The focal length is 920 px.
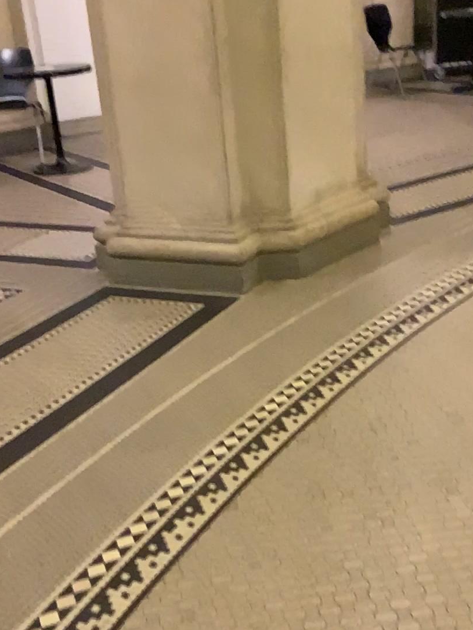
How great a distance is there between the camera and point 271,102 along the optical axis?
403 centimetres

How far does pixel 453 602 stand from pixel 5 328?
238cm

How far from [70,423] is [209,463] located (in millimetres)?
551

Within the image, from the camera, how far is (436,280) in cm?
390

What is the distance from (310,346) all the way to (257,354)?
194mm

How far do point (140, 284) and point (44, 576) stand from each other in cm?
209

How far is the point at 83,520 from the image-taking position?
7.92 feet

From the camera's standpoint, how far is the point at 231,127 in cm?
404

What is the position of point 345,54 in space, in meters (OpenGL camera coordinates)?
(0.53, 1.27, -4.54)

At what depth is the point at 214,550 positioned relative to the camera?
7.33 ft

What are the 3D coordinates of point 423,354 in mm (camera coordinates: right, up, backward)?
(654, -138, -3208)

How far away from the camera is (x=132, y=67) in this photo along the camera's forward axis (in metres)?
3.95

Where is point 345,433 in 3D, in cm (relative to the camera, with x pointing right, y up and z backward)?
(32, -35, -273)

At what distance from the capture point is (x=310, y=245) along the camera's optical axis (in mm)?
4324

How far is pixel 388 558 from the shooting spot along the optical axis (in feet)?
7.00

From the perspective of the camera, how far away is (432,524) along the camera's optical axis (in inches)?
88.5
